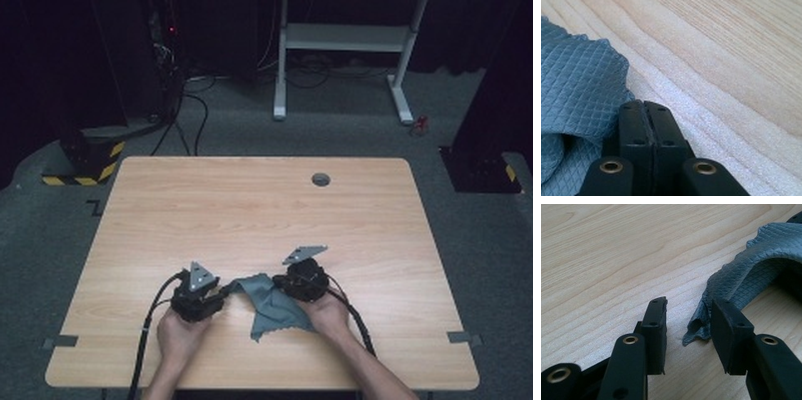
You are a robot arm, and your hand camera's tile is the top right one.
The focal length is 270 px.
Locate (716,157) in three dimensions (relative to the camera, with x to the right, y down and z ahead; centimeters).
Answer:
(1.7, 2.4, 11.1)

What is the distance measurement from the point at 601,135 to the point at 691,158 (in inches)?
1.12

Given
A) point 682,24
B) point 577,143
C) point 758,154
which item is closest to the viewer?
point 577,143

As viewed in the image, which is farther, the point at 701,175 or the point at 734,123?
the point at 734,123

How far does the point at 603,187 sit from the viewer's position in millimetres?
59

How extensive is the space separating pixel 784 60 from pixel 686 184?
3.58 inches

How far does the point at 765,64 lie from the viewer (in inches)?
5.31

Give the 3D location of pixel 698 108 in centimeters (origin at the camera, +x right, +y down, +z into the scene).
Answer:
(1.1, 0.5, 12.2)

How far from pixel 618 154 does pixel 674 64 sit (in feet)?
0.209

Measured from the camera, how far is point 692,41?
140mm

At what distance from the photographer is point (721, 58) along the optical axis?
13.6 cm

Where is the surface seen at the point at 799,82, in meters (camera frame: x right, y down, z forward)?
(0.054, -0.006, 0.131)

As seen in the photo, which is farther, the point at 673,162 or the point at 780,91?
the point at 780,91

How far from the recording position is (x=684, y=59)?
0.134 meters

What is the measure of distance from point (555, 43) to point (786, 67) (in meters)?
0.102

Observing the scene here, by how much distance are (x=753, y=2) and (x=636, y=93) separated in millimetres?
80

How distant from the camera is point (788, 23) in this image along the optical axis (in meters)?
0.148

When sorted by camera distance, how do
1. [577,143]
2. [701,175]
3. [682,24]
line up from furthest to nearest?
[682,24], [577,143], [701,175]

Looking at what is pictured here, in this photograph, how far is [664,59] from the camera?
5.28 inches

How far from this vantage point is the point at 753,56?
0.137 m

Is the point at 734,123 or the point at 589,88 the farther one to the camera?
the point at 734,123

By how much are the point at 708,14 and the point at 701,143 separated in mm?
71
